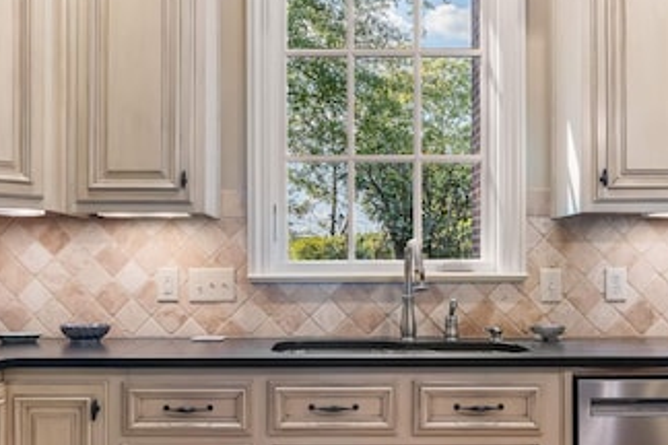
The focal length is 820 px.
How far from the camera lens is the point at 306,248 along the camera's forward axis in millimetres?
3214

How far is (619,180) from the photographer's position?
9.06 feet

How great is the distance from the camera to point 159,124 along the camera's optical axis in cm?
278

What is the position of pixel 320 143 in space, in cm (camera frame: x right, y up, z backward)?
(-5, 31, -326)

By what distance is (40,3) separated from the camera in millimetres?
2695

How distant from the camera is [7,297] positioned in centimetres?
303

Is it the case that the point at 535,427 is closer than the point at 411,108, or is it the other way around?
the point at 535,427

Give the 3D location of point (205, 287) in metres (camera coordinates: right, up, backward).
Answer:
(-0.48, -0.24, -3.06)

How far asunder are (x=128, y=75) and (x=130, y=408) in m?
1.11

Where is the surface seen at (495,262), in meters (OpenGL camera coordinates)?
(0.62, -0.16, -3.15)

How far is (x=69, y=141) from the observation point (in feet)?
9.09

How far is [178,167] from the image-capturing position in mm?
2762

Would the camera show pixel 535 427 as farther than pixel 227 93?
No

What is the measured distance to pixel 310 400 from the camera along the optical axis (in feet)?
7.99

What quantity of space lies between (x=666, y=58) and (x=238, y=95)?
1507 mm

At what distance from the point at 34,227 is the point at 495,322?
1.75m

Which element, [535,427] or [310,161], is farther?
[310,161]

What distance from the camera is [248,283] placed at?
10.1 ft

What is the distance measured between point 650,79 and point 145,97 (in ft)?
5.52

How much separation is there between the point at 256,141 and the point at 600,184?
124cm

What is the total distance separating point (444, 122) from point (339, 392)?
130 cm
